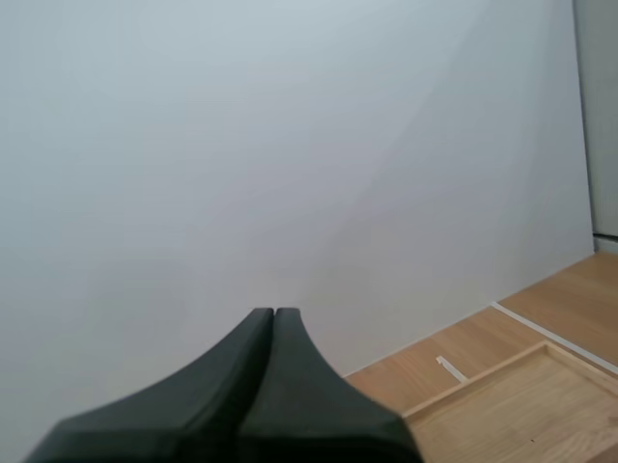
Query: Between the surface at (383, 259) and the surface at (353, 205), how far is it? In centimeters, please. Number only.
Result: 10.8
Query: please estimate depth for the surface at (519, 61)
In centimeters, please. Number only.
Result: 61.2
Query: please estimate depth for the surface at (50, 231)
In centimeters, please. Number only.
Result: 46.4
